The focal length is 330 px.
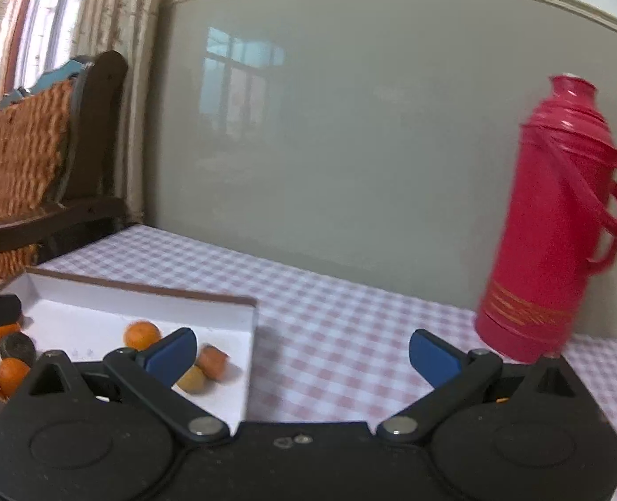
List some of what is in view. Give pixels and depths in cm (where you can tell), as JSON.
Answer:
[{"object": "dark fruit", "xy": [18, 347]}, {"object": "red thermos", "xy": [551, 228], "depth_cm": 30.5}, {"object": "tray", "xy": [144, 303], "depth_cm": 34.2}, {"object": "yellowish fruit", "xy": [191, 380]}]

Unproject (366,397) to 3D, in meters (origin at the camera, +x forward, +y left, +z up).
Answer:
(0.287, -0.055, -0.138)

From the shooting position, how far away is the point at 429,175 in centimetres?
48.0

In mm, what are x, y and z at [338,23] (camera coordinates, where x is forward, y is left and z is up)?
(462, -52, 384)

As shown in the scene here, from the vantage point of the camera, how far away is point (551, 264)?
12.24 inches

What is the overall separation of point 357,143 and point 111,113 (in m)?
0.54

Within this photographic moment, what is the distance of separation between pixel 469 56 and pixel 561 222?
0.29 meters

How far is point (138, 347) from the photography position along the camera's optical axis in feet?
0.90

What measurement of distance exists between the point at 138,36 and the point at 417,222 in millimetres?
710

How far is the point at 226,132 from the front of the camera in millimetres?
593

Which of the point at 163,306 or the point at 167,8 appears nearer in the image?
the point at 163,306

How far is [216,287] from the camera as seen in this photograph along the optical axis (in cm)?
45.9

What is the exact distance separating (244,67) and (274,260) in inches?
14.72

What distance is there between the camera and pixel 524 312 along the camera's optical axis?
339 mm

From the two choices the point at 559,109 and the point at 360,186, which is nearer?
the point at 559,109

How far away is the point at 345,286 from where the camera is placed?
1.689 ft

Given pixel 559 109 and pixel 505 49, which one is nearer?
pixel 559 109

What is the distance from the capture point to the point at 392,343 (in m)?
0.38
